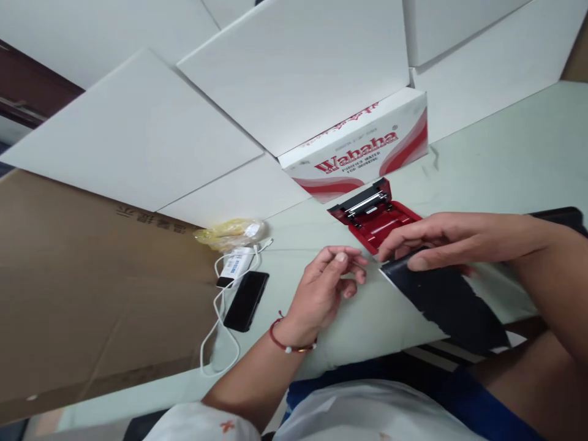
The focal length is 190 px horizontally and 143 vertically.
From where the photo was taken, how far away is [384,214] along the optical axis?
1.222 feet

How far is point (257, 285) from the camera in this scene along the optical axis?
0.516 meters

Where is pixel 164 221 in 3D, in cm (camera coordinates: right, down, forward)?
(-33.2, 0.4, 58.5)

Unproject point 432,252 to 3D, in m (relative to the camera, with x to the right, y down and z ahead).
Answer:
(0.120, 0.037, 0.149)

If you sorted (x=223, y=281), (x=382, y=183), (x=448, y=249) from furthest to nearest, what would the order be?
(x=223, y=281)
(x=382, y=183)
(x=448, y=249)

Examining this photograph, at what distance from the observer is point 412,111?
0.345 meters

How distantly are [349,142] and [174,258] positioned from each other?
538 millimetres

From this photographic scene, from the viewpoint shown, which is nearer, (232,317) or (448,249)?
(448,249)

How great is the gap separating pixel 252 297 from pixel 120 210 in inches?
15.51

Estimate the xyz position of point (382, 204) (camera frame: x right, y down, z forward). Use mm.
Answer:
(181, -44, 372)

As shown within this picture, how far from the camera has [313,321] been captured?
0.718 feet

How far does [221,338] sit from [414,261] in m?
0.549

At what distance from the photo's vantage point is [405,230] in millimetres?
176

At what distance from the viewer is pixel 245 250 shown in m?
0.590

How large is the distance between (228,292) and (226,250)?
0.492 ft

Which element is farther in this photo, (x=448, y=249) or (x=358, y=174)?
(x=358, y=174)

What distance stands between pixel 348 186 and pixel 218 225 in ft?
1.359

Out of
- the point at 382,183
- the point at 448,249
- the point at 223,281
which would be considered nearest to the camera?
the point at 448,249

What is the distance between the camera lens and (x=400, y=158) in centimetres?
44.7

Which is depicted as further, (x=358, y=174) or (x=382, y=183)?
(x=358, y=174)

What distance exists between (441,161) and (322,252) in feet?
1.414

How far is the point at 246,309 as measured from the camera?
49.1 cm

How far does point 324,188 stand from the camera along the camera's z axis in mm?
492
